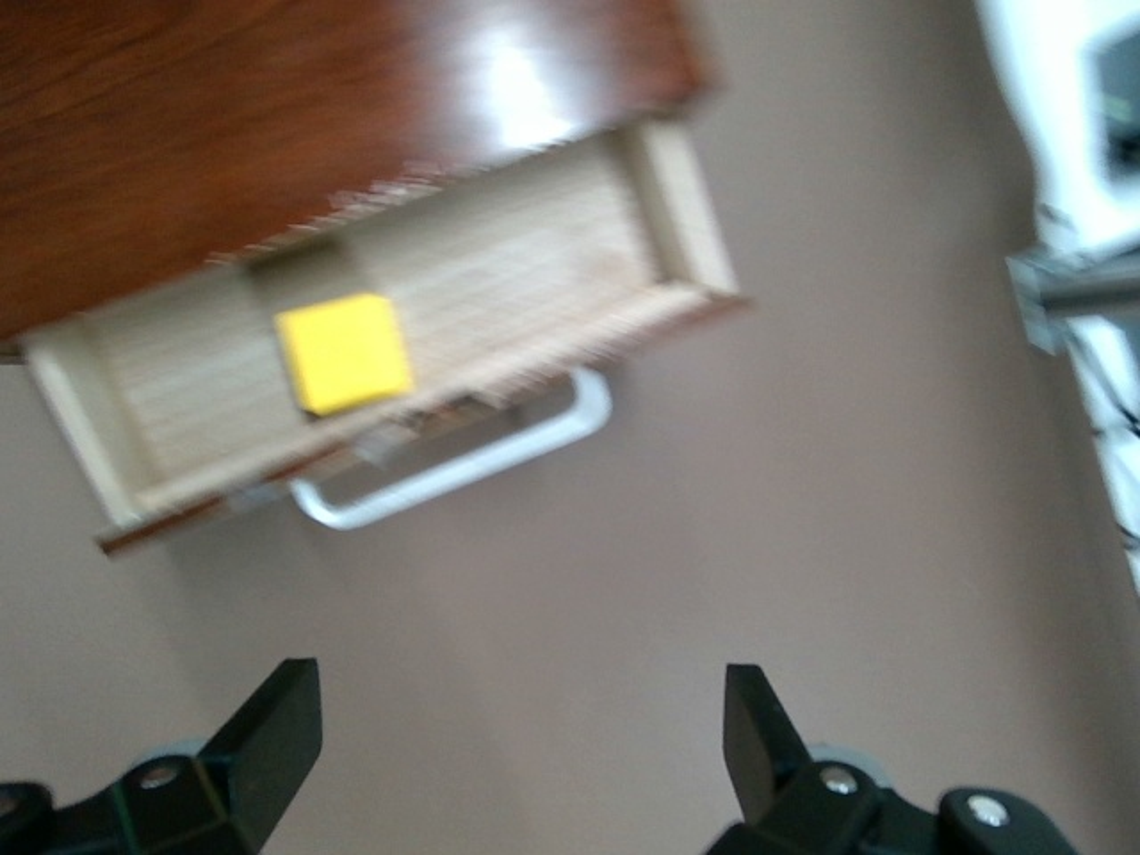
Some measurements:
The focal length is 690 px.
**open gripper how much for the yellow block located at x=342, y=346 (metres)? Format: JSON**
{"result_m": 0.054}

